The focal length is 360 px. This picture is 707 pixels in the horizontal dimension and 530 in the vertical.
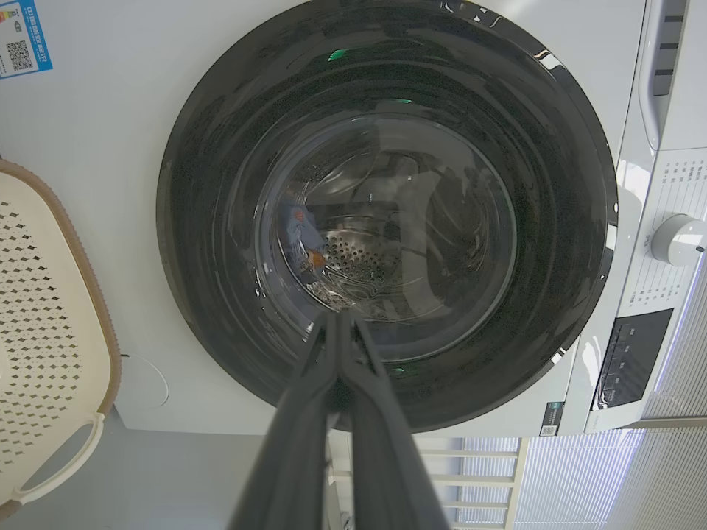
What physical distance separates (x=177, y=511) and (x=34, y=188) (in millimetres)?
699

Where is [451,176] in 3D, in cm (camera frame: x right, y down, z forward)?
(10.3, -9.4, 37.8)

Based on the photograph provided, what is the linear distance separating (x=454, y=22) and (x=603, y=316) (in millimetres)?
341

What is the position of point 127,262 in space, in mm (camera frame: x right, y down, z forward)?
(-274, -3, 426)

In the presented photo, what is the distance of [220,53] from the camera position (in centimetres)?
31.8

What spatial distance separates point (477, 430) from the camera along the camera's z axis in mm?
485

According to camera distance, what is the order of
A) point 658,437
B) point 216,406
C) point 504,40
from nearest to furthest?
point 504,40, point 216,406, point 658,437

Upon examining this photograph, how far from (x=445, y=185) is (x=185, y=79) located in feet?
0.92

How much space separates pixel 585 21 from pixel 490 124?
10.4 centimetres

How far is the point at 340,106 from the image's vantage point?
331mm

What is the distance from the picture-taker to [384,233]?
0.43m

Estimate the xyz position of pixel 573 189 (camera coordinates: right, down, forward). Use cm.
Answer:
(19.2, -6.6, 31.0)

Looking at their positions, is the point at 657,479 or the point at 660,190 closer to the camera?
the point at 660,190

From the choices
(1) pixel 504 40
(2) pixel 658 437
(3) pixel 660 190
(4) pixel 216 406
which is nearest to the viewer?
(1) pixel 504 40

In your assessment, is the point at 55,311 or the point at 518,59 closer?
the point at 518,59

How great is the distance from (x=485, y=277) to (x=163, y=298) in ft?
1.27

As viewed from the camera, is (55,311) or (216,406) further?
(216,406)

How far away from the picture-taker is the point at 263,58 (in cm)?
29.1

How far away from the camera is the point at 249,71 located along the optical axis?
11.69 inches

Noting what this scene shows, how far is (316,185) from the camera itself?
41.5cm

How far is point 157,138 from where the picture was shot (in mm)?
359

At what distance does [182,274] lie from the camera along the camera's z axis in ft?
1.24

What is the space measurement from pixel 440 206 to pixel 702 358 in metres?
1.59
